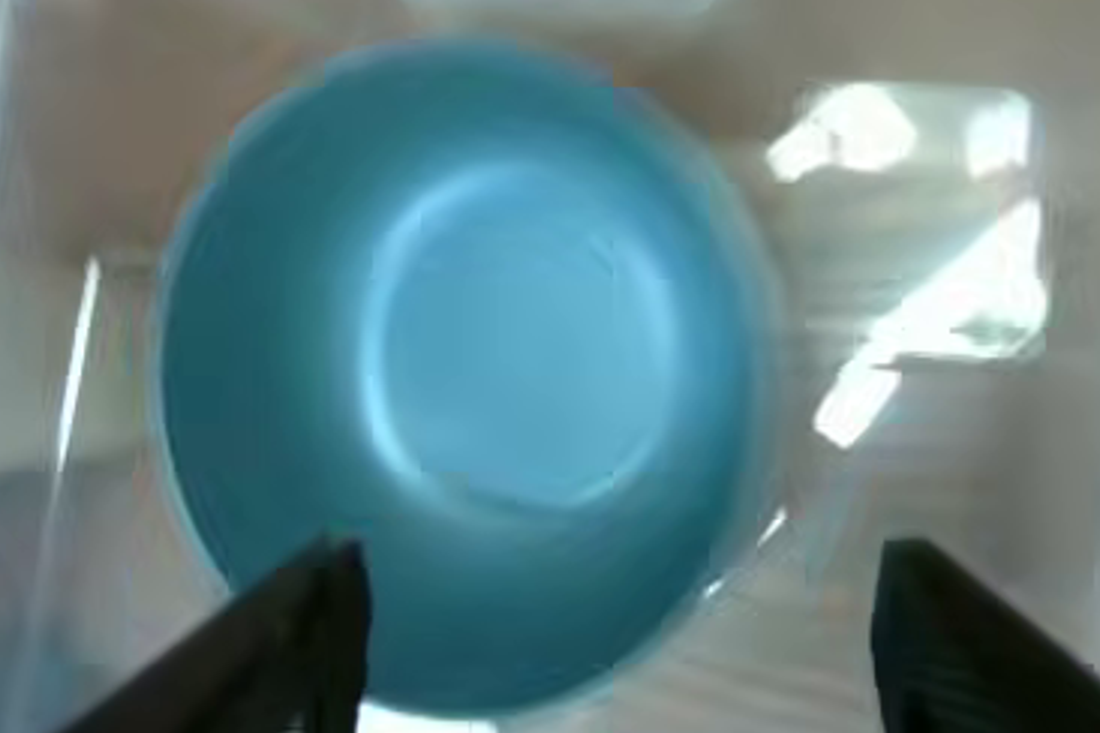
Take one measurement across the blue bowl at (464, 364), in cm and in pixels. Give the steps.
Actual size ~ 16.3 cm
Opposite edges: (467, 43), (467, 716)
Apparent size = 716 - 43 = 673 px
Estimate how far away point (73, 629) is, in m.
0.270
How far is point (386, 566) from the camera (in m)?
0.268
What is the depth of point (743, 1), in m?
0.302
